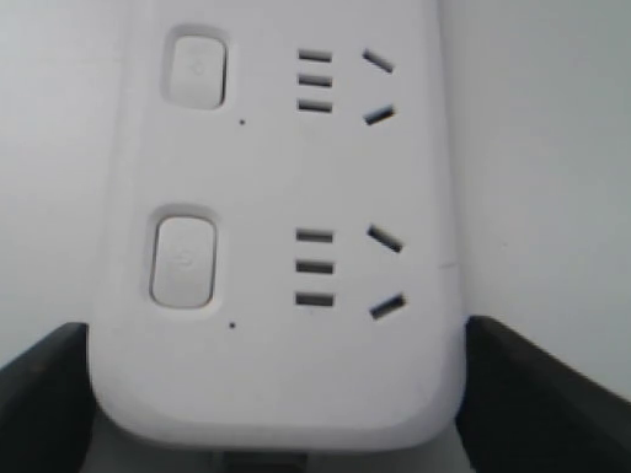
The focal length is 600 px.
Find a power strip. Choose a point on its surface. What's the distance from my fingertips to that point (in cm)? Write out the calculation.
Where the fingertips would meet: at (279, 387), depth ≈ 12.0 cm
Power strip: at (279, 308), depth ≈ 11.3 cm
Forward = object depth − fingertip depth = 11.3 − 12.0 = -0.7 cm
Right of the fingertips ≈ 0.0 cm
Down from the fingertips ≈ -1.7 cm
Distance = √(forward² + right² + down²) = √((-0.7)² + 0.0² + (-1.7)²) = 1.8 cm
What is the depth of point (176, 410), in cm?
10.4
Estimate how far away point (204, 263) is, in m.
0.11
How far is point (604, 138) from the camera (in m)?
0.17
